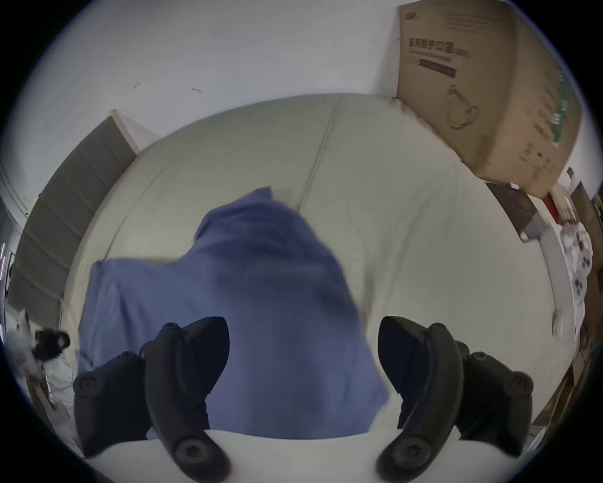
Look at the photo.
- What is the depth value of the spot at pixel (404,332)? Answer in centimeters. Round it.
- 7 cm.
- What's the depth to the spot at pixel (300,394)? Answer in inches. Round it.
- 5 in.
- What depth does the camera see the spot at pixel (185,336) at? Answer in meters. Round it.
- 0.06 m.
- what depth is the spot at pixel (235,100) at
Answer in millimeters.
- 629 mm.
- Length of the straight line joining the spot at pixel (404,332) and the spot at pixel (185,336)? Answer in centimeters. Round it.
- 11 cm.
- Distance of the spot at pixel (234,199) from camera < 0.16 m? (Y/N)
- N.
